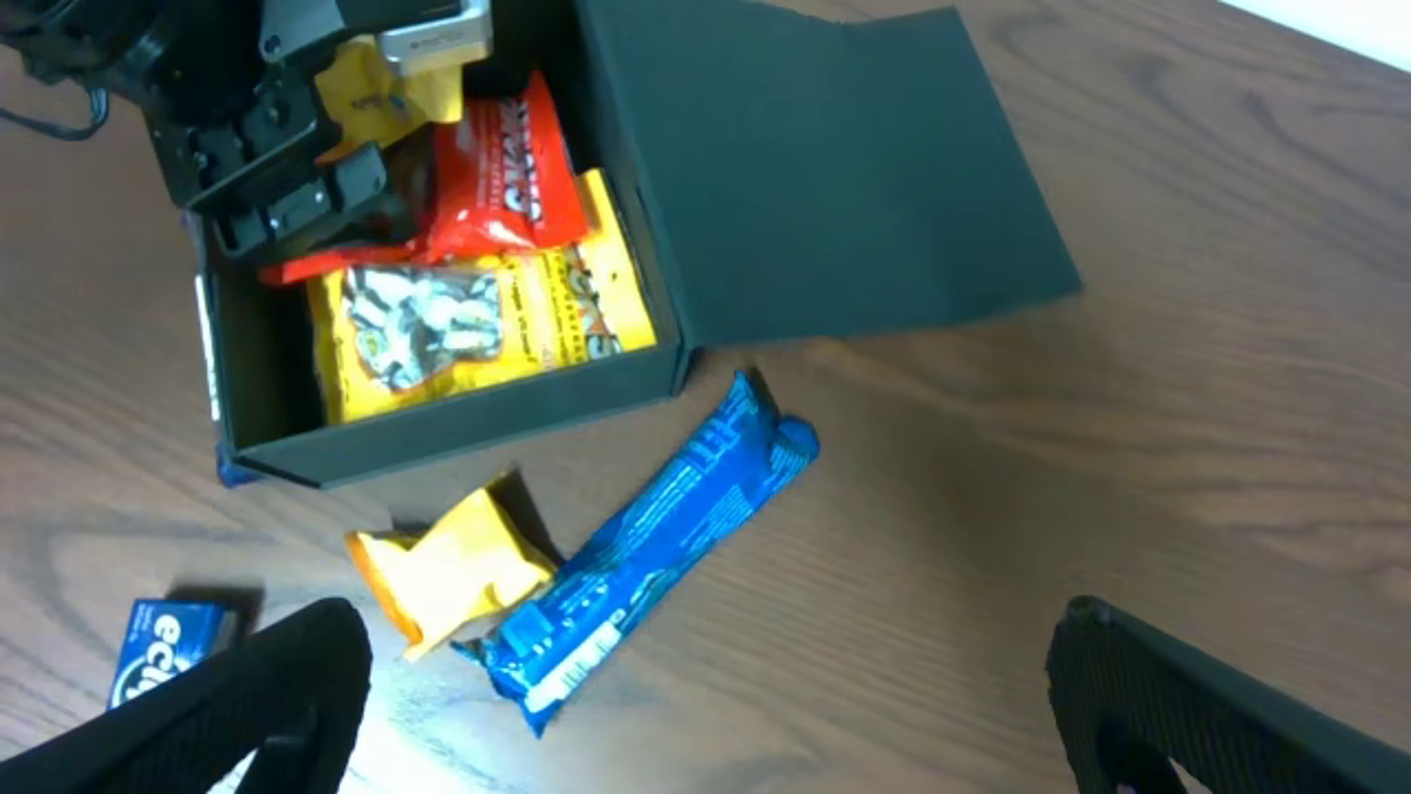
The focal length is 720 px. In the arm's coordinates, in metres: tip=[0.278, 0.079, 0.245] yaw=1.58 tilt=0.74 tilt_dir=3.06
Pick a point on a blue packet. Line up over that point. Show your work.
Blue packet: at (746, 453)
Where the gripper would land: (653, 629)
Gap right in the image ≈ 0.038 m
Gap up in the image ≈ 0.076 m
Image right, in the arm's axes = (cos(yaw), sin(yaw)) = (cos(1.58), sin(1.58)) = (-0.009, 1.000)
Image up, in the arm's axes = (-sin(yaw), cos(yaw)) = (-1.000, -0.009)
Move = gap right × image right + gap up × image up = 0.038 × (-0.009, 1.000) + 0.076 × (-1.000, -0.009) = (-0.076, 0.037) m
New position = tip + move = (0.278, 0.079) + (-0.076, 0.037) = (0.202, 0.116) m
Length of the move = √((-0.076)² + 0.037²) = 0.085 m
Lined up before the move (within 0.02 m)? 0.085 ≥ 0.02, so no
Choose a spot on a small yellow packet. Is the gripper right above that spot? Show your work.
Small yellow packet: at (448, 576)
Where the gripper would land: (653, 629)
Gap right in the image ≈ -0.089 m
Gap up in the image ≈ 0.021 m
Image right, in the arm's axes = (cos(yaw), sin(yaw)) = (cos(1.58), sin(1.58)) = (-0.009, 1.000)
Image up, in the arm's axes = (-sin(yaw), cos(yaw)) = (-1.000, -0.009)
Move = gap right × image right + gap up × image up = -0.089 × (-0.009, 1.000) + 0.021 × (-1.000, -0.009) = (-0.020, -0.089) m
New position = tip + move = (0.278, 0.079) + (-0.020, -0.089) = (0.258, -0.010) m
Length of the move = √((-0.020)² + (-0.089)²) = 0.091 m
Lined up (within 0.02 m)? 0.091 ≥ 0.02, so no
